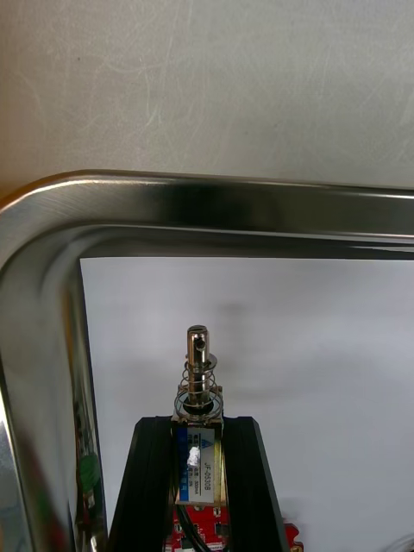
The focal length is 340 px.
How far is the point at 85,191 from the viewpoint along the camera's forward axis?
0.229 feet

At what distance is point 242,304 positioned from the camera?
11.4 cm

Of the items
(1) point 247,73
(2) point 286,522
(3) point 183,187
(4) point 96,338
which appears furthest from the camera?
(2) point 286,522

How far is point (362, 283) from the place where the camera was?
11.5 cm

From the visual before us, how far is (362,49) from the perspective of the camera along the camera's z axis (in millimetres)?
92

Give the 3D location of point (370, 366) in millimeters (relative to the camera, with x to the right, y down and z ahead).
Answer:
(65, 37, 128)

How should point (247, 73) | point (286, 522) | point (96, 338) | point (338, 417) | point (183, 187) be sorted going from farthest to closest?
point (286, 522) → point (338, 417) → point (96, 338) → point (247, 73) → point (183, 187)

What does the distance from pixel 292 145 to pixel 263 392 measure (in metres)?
0.09

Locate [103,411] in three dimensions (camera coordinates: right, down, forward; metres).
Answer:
(-0.035, 0.054, 0.126)

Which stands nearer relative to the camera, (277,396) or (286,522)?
(277,396)

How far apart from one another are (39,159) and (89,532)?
0.15 meters

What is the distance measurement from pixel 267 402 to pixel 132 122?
4.29 inches

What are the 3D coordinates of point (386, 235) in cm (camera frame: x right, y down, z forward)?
(4.4, -0.7, 7.8)

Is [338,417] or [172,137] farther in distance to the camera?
[338,417]

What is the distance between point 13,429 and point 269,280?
0.09 metres

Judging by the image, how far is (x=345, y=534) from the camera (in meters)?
0.16

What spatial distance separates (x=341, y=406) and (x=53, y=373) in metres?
0.11

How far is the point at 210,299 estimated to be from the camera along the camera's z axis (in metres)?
0.11

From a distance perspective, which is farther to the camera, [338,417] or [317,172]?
[338,417]

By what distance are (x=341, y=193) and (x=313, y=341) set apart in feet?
0.21

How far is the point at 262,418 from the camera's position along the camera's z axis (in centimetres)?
13.3

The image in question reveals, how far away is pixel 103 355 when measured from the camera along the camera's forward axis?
0.12 m

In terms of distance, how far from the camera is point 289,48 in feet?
0.30
